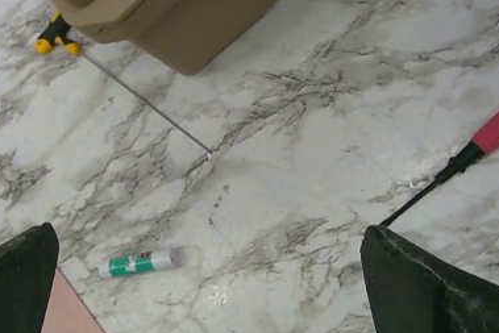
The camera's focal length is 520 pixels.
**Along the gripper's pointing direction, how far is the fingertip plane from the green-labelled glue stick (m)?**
about 0.173m

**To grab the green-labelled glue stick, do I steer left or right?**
left

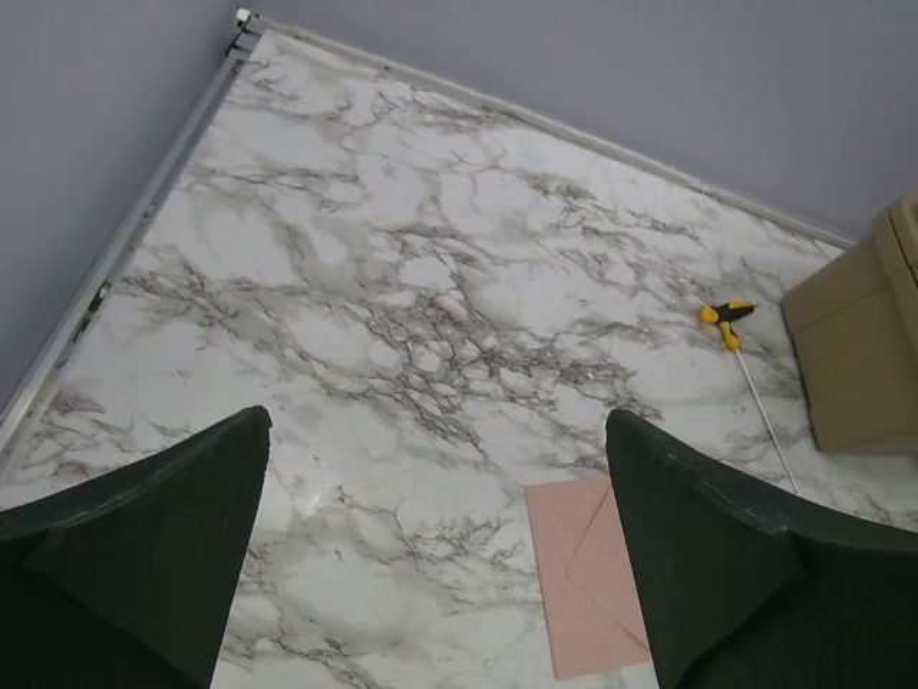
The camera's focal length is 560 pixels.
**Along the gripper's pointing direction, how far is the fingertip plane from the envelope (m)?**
about 0.044m

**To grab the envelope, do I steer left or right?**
right

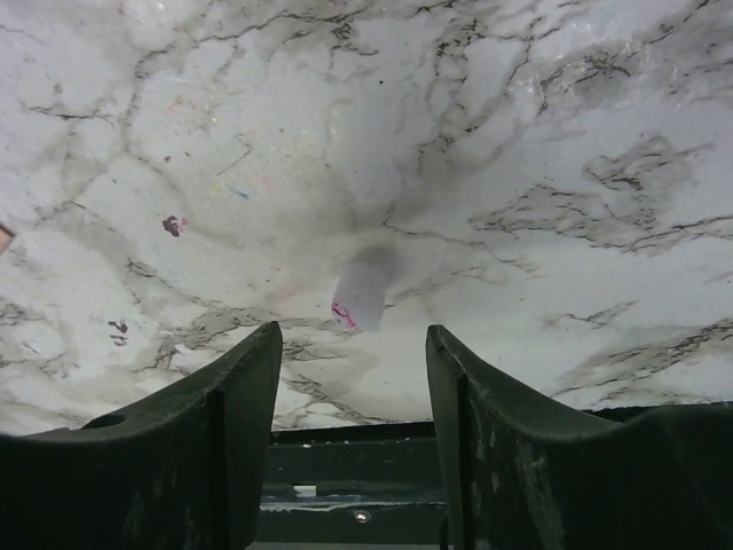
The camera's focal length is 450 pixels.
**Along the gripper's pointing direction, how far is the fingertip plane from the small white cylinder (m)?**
about 0.023m

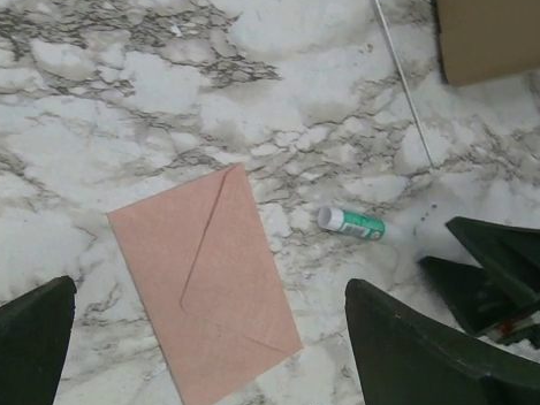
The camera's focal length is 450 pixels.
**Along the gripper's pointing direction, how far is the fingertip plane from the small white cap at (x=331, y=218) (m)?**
about 0.168m

